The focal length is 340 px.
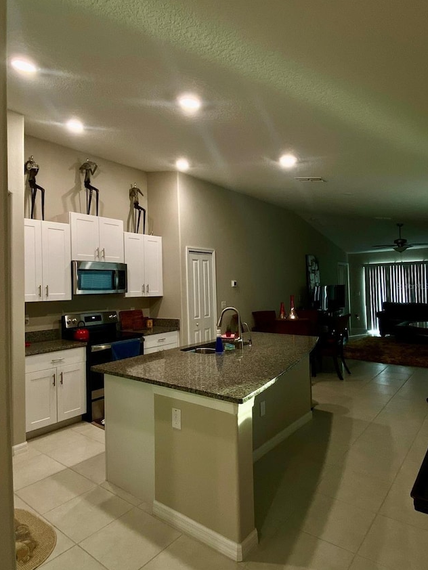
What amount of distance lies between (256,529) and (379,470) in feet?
4.18

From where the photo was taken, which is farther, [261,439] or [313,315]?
[313,315]

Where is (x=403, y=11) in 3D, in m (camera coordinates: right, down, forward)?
(1.03, -1.49, 1.87)

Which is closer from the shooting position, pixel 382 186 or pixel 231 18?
pixel 231 18

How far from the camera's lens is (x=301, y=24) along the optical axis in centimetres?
199

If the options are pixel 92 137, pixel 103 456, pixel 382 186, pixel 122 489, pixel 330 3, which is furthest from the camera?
pixel 382 186

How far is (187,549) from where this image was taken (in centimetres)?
188

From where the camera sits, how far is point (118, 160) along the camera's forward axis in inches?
174

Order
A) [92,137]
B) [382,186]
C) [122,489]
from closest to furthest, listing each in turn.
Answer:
[122,489] → [92,137] → [382,186]

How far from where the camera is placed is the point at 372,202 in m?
6.43

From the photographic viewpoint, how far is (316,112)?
3049 millimetres

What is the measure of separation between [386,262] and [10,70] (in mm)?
11835

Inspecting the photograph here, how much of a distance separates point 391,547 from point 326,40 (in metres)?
2.97

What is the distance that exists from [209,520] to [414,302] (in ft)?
37.1

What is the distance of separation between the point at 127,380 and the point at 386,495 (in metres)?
1.95

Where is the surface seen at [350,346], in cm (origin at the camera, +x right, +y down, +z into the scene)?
(325, 147, 814)

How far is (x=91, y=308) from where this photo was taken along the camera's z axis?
425 cm

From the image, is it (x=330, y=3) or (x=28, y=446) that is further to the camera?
(x=28, y=446)

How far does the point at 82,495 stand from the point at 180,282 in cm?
286

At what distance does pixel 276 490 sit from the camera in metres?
2.45

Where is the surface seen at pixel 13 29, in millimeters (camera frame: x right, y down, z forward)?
(-1196, -1522, 2039)

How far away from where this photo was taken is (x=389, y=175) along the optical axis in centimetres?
481

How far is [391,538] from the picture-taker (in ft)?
6.36
